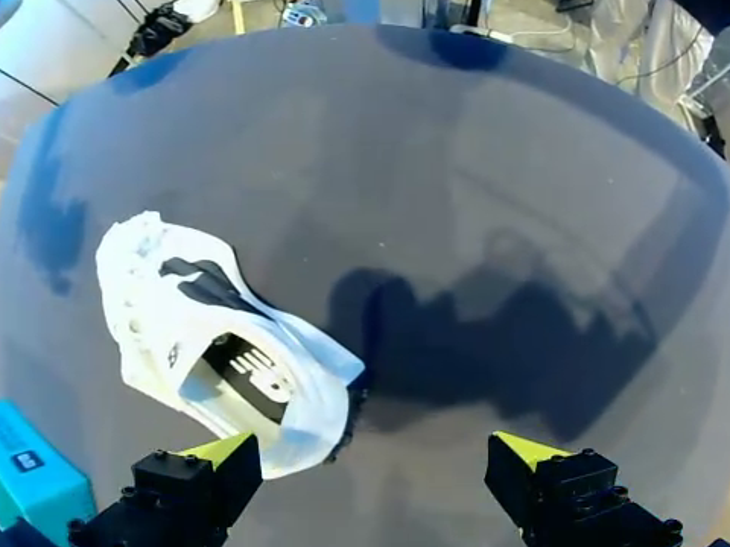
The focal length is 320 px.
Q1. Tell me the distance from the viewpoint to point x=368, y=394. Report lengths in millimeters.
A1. Somewhere near 242 mm.

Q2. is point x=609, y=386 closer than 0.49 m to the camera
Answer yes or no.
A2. yes

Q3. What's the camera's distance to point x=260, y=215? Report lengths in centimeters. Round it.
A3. About 28 cm.

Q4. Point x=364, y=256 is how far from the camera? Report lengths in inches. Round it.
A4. 10 in, roughly.

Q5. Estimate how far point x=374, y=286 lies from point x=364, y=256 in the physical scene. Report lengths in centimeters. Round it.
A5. Roughly 3 cm.

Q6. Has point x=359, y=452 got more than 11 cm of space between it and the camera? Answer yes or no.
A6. yes

